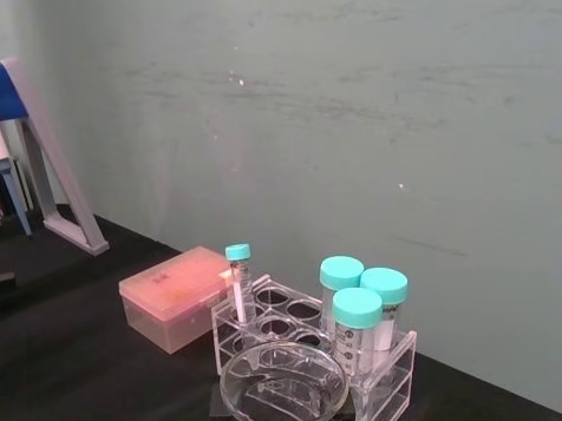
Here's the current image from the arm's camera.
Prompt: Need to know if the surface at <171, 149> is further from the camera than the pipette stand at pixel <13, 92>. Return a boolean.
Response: True

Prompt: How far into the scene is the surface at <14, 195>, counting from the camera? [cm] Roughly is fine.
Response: That's 57 cm.

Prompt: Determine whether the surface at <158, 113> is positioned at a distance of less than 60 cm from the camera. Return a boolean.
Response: False

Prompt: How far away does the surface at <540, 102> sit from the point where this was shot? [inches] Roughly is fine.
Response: Its depth is about 23 in.

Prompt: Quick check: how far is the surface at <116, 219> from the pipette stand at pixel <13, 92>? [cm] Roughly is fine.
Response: They're about 80 cm apart.

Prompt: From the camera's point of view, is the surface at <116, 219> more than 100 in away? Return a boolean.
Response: False

